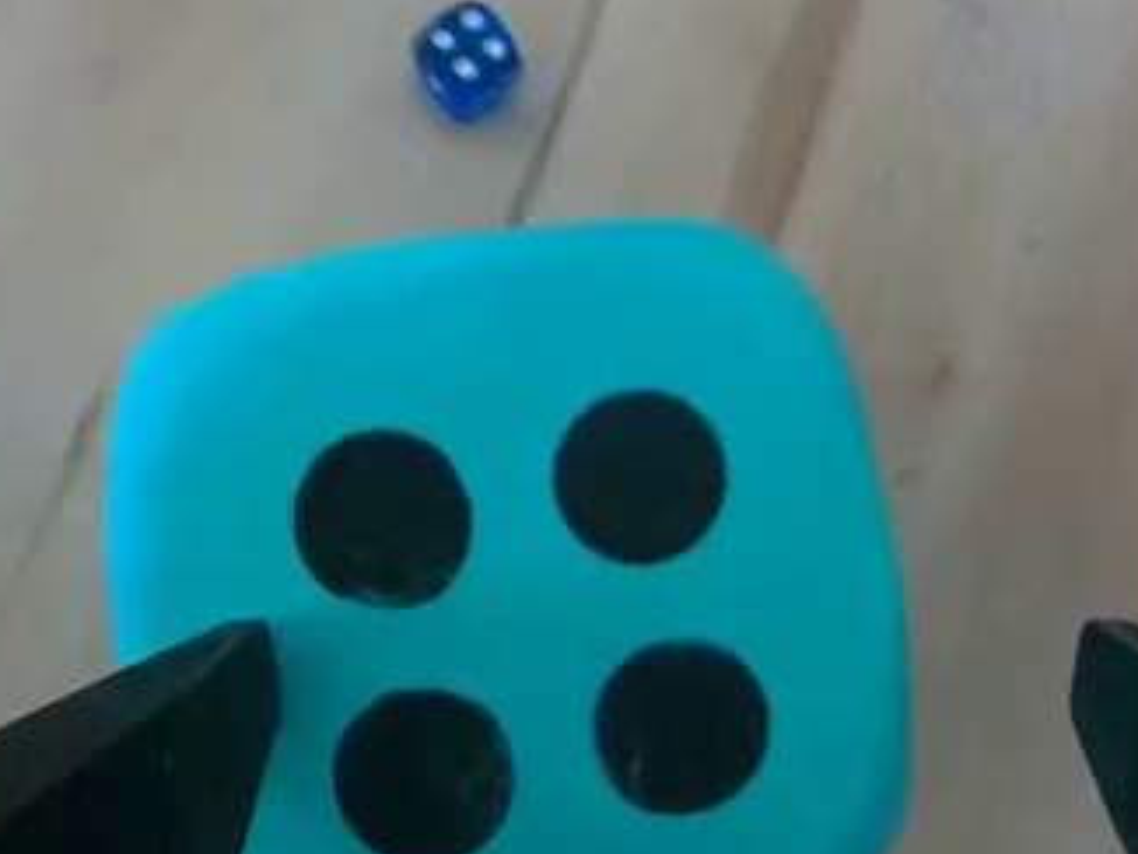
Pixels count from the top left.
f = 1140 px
Which one is farther, camera-wise: the tiny blue die at (463, 47) or the teal die at (491, 460)?
tiny blue die
Measure the teal die at (491, 460) to the tiny blue die at (463, 47), straight line. Report lengths in cm. A rough figure will do.
9
